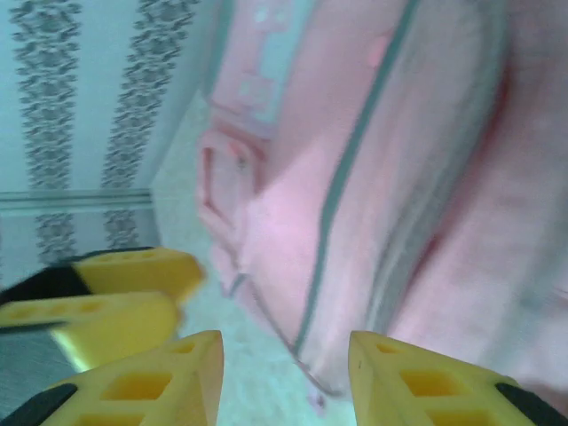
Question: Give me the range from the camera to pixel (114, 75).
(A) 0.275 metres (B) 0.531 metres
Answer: B

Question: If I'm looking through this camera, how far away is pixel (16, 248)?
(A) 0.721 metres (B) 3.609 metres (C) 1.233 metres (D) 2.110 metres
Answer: A

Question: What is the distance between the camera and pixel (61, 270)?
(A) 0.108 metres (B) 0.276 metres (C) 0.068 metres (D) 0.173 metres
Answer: D

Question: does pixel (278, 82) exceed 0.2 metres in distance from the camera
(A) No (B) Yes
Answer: B

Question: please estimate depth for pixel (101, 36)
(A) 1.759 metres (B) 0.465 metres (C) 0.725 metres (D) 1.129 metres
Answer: B

